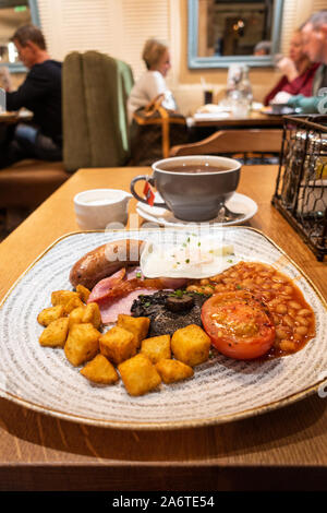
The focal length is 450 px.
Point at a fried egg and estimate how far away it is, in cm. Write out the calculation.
Pixel: (186, 259)
Opposite edges: (140, 262), (234, 255)
Size in pixels = sqrt((234 - 140)**2 + (262 - 255)**2) = 94 px
Physical size ~ 10.0 cm
Depth = focal length * physical size / size in pixels = 450 * 10.0 / 94 = 47.9 cm
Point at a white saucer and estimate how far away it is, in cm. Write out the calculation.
Pixel: (174, 222)
Opposite edges: (140, 215), (256, 209)
Size in pixels = sqrt((256 - 140)**2 + (215 - 209)**2) = 116 px
Physical size ~ 15.8 cm
Depth = focal length * physical size / size in pixels = 450 * 15.8 / 116 = 61.3 cm
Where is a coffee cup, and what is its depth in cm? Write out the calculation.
Pixel: (193, 185)
Opposite edges: (131, 189), (238, 181)
Size in pixels = sqrt((238 - 131)**2 + (189 - 181)**2) = 107 px
Physical size ~ 13.2 cm
Depth = focal length * physical size / size in pixels = 450 * 13.2 / 107 = 55.5 cm
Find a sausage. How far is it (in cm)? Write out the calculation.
Pixel: (105, 262)
Opposite edges: (70, 279), (143, 241)
Size in pixels = sqrt((143 - 70)**2 + (279 - 241)**2) = 82 px
Physical size ~ 8.3 cm
Depth = focal length * physical size / size in pixels = 450 * 8.3 / 82 = 45.5 cm
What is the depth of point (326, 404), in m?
0.330
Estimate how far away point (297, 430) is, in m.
0.312
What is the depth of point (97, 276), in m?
0.446
